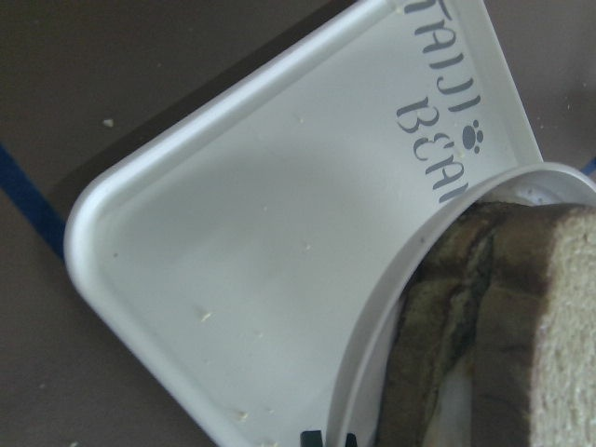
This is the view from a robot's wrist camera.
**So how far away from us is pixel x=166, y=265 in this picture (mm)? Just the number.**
185

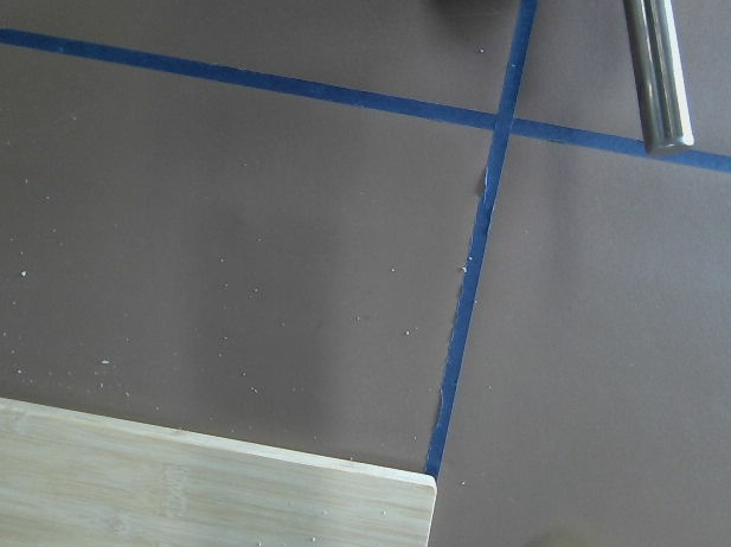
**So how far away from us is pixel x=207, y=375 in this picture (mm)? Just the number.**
374

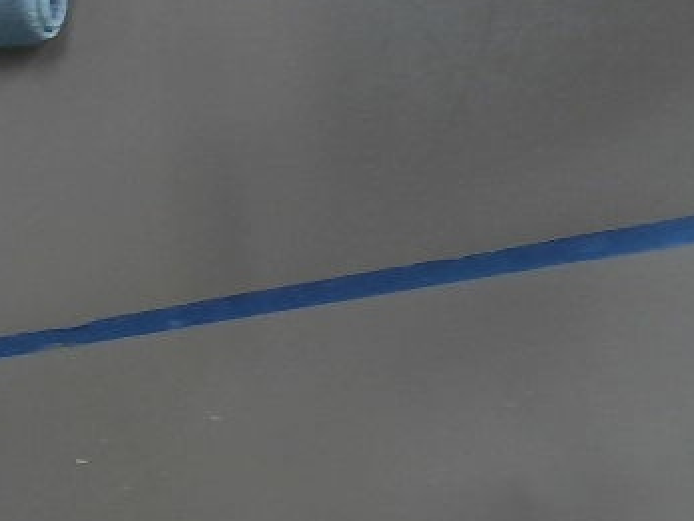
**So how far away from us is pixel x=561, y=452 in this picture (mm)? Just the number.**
343

